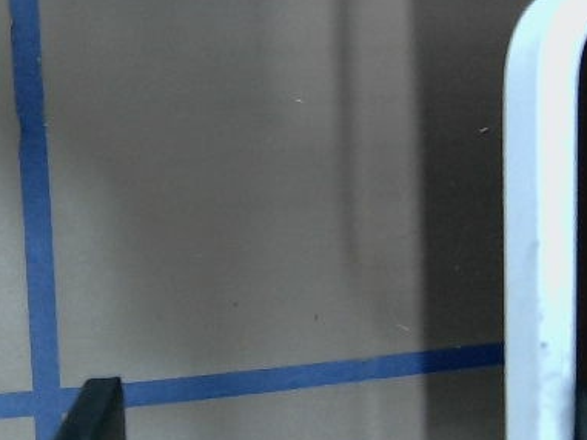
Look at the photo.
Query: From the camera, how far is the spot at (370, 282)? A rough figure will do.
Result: 0.31 m
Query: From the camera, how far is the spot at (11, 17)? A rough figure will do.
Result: 0.25 m
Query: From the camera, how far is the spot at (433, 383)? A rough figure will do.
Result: 0.32 m
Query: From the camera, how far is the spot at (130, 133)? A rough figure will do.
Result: 0.27 m
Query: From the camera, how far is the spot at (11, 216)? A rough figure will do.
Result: 0.27 m
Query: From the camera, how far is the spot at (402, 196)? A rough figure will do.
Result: 0.30 m
